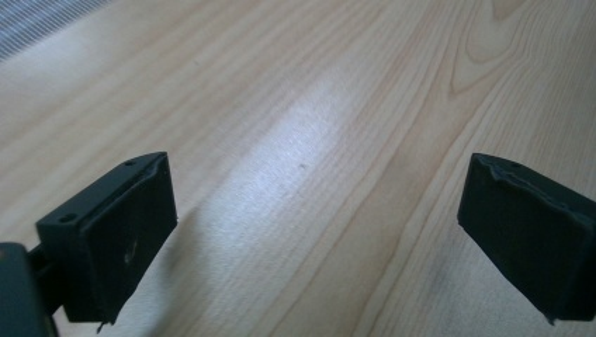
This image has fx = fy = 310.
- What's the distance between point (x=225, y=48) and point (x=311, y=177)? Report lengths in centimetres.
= 7.9
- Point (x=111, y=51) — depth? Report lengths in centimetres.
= 14.1
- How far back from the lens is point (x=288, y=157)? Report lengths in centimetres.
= 12.4
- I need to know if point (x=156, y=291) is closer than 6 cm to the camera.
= no
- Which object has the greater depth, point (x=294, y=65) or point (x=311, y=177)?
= point (x=294, y=65)
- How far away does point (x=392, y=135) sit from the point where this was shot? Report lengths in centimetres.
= 13.4
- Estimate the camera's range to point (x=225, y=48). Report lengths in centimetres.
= 14.8
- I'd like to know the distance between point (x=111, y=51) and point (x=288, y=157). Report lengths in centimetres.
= 9.9
